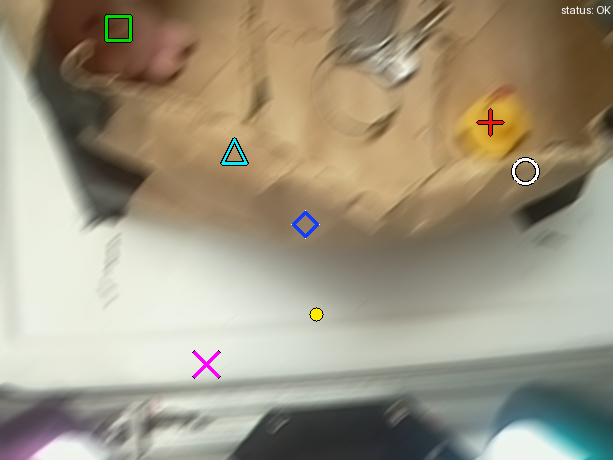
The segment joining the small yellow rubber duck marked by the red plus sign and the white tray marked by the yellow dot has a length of 13.5 cm.
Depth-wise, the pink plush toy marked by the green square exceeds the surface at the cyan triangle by 8.5 cm.
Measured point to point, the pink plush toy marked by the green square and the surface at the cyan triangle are 13.1 cm apart.
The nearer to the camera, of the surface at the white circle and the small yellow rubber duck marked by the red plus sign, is the surface at the white circle.
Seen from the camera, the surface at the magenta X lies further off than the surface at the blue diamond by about 9.6 cm.
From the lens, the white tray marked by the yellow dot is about 28.4 cm away.
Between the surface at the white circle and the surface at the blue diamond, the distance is 7.4 cm.
